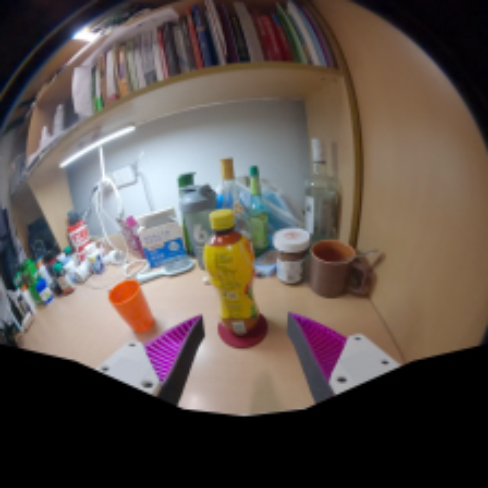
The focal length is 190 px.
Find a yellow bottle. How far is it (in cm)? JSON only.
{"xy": [227, 255], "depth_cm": 21.5}
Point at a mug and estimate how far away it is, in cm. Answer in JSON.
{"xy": [334, 271], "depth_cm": 33.6}
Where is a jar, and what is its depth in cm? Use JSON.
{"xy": [293, 245], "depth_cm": 37.9}
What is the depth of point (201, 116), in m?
0.549
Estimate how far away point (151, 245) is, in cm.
51.2
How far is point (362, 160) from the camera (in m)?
0.303
